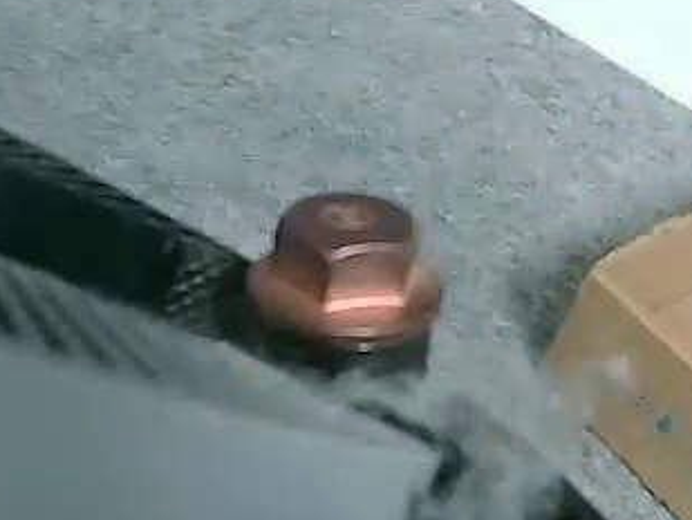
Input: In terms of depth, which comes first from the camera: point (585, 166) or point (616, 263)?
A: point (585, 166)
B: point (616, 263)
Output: B: point (616, 263)
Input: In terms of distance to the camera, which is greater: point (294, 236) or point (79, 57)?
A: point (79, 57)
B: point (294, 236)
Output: A: point (79, 57)
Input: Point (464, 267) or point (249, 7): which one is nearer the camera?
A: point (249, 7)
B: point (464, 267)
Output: B: point (464, 267)
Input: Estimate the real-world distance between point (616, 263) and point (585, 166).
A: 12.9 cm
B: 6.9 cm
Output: A: 12.9 cm
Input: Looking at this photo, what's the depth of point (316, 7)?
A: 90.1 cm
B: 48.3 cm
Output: B: 48.3 cm
